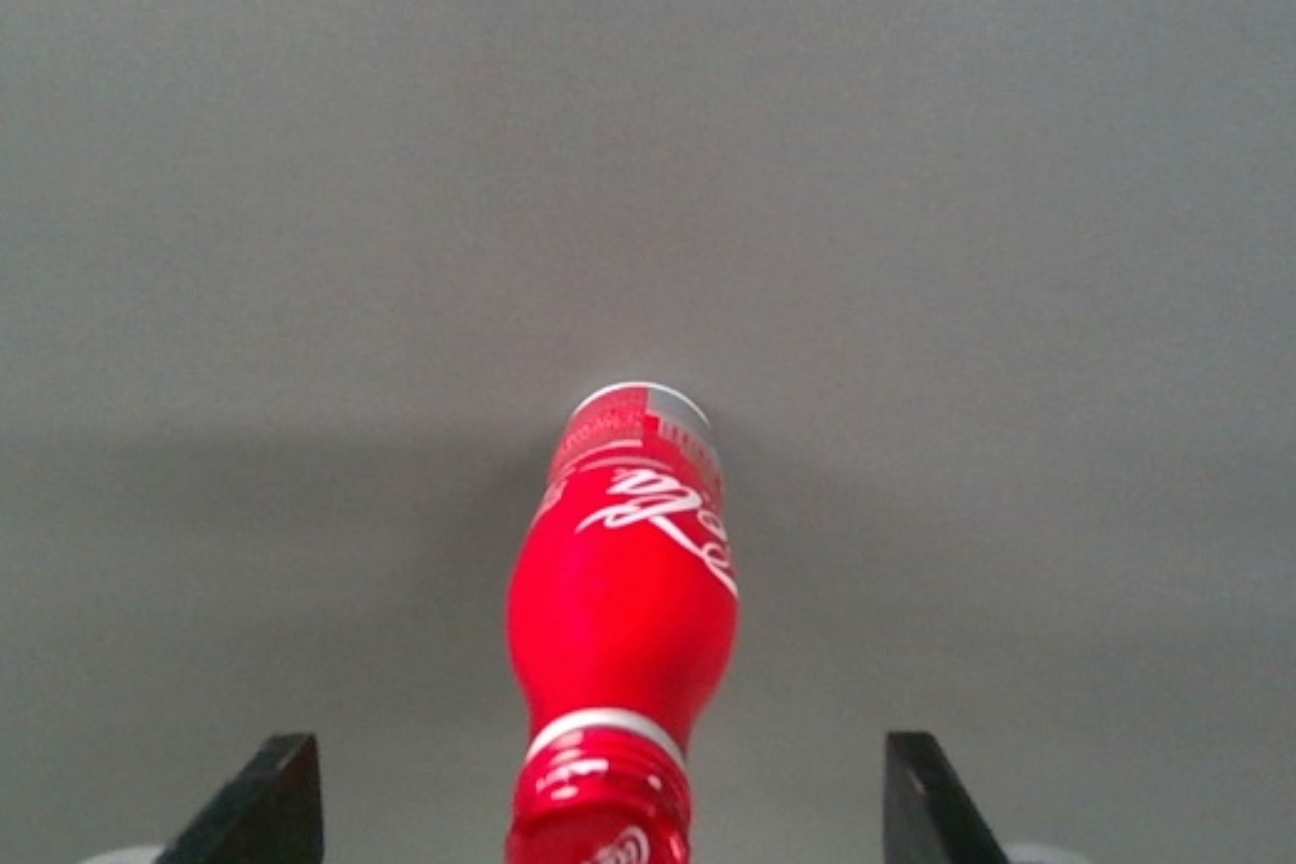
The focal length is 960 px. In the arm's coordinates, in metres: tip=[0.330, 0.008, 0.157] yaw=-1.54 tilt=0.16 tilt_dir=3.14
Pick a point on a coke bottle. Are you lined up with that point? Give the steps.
Coke bottle: pixel (621, 594)
Where the gripper would land: (591, 749)
Gap right in the image ≈ 0.003 m
Gap up in the image ≈ 0.012 m
Image right, in the arm's axes = (cos(yaw), sin(yaw)) = (cos(-1.54), sin(-1.54)) = (0.031, -1.000)
Image up, in the arm's axes = (-sin(yaw), cos(yaw)) = (1.000, 0.031)
Move = gap right × image right + gap up × image up = 0.003 × (0.031, -1.000) + 0.012 × (1.000, 0.031) = (0.012, -0.003) m
Target = tip + move = (0.330, 0.008) + (0.012, -0.003) = (0.342, 0.005) m
Length of the move = √(0.012² + (-0.003)²) = 0.012 m
Lined up (within 0.02 m)? 0.012 < 0.02, so yes
